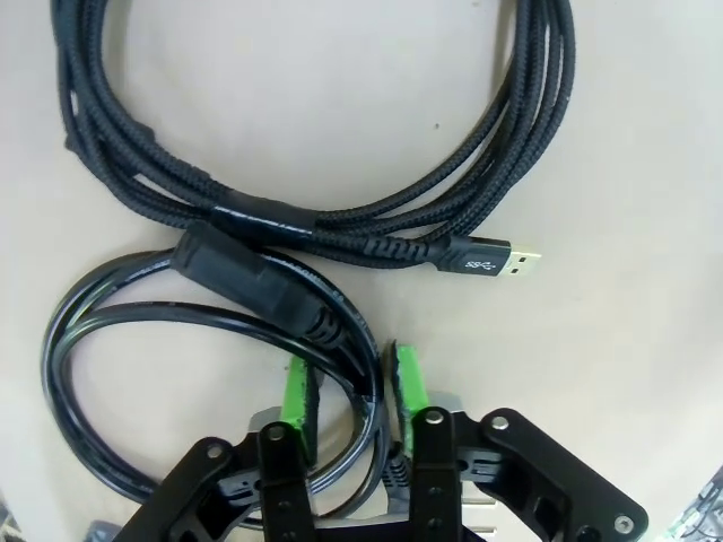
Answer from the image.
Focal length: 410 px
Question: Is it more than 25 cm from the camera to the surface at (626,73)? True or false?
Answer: false

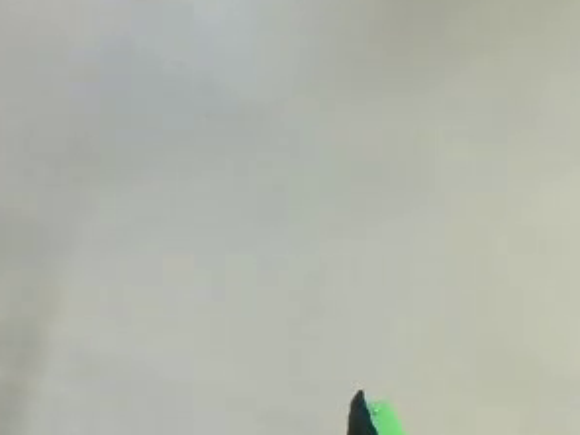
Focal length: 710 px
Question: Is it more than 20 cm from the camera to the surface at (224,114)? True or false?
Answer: true

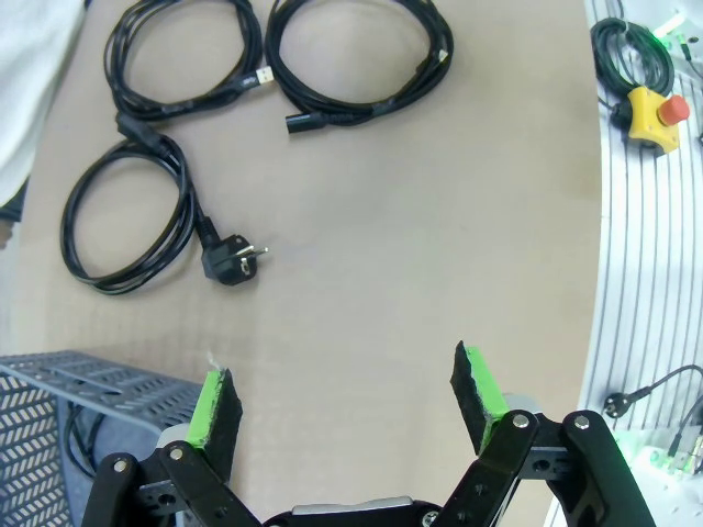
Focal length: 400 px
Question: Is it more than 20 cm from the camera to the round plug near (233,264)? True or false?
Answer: true

